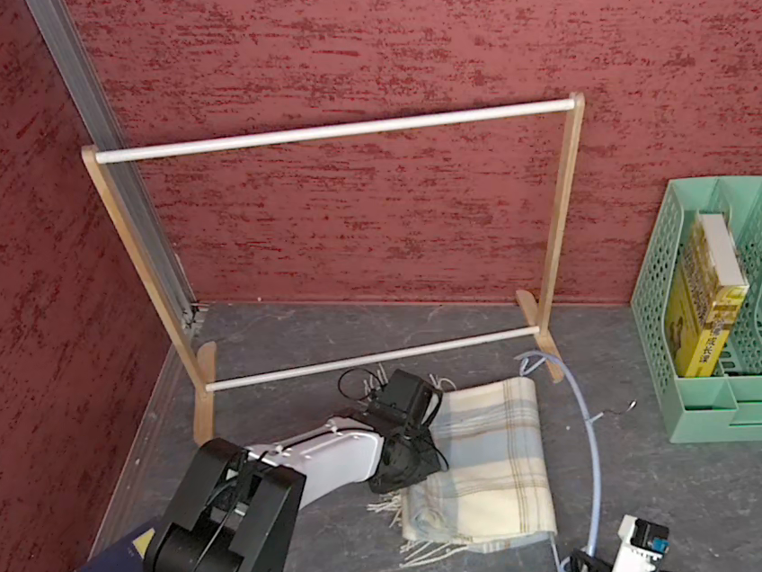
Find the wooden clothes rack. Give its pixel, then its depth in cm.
(208, 388), 108.7 cm
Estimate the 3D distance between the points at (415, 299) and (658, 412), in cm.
50.5
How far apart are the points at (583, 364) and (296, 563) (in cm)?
57.7
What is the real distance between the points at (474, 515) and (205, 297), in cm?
71.3
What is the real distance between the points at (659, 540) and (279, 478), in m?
0.422
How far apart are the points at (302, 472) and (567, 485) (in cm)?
53.9
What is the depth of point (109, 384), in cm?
102.8
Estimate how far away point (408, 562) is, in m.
0.912
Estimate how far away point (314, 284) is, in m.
1.237
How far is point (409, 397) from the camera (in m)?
0.799
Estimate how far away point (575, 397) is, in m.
0.920
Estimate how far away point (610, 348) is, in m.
1.179
